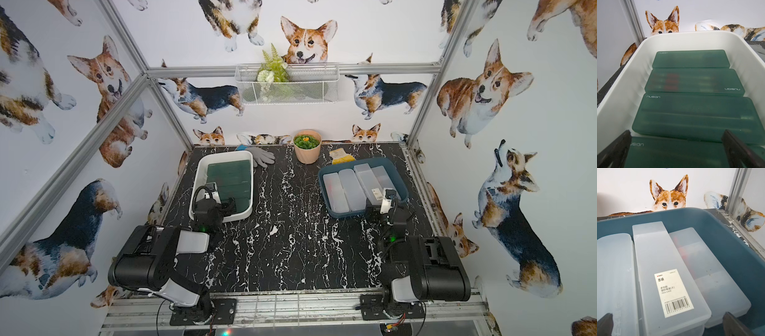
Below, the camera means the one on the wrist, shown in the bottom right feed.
measured fingertip distance to the barcode label near [668, 275] (millimetres) = 62
